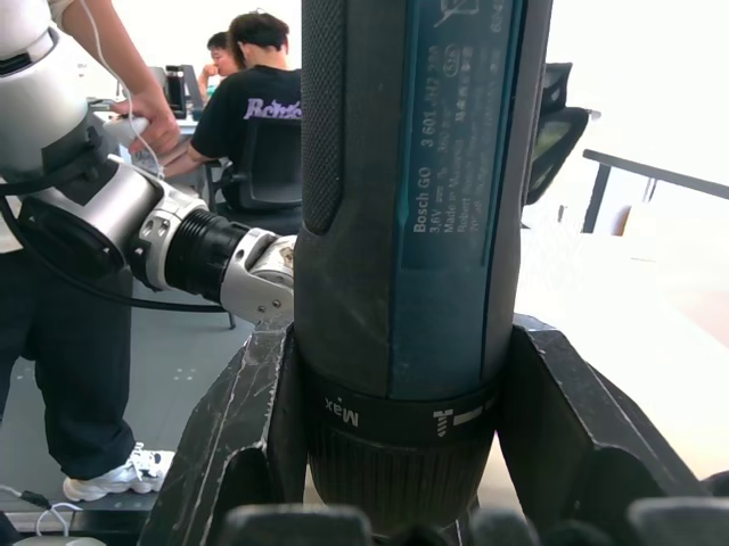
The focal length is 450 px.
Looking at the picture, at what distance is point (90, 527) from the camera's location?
861mm

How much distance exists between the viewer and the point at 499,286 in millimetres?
68

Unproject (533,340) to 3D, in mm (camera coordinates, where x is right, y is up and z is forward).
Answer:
(27, -11, 74)

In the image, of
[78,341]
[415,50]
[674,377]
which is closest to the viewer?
[415,50]

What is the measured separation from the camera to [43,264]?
26.4 centimetres

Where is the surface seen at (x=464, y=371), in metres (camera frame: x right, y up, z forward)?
(0.015, -0.016, 0.070)

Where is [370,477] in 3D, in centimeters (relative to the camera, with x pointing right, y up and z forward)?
(0.0, -3.6, 7.8)

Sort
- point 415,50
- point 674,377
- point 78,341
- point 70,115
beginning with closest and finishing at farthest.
point 415,50 < point 70,115 < point 674,377 < point 78,341

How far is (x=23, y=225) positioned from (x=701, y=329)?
0.553 metres

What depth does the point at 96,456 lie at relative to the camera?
854 mm

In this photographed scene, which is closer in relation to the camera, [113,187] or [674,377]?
[113,187]

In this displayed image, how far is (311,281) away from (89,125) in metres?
0.253

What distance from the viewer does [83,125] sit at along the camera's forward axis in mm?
248

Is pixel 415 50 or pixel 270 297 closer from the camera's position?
pixel 415 50

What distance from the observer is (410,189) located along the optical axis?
0.060 meters

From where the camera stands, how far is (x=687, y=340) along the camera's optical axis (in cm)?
40.2

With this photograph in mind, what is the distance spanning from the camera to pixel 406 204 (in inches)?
2.40

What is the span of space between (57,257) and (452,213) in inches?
11.11

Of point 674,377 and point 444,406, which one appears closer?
point 444,406

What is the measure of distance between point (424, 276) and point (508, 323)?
0.020 meters

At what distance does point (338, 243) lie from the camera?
0.066 m

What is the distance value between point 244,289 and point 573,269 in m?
0.426

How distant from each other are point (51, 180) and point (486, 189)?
26.6cm
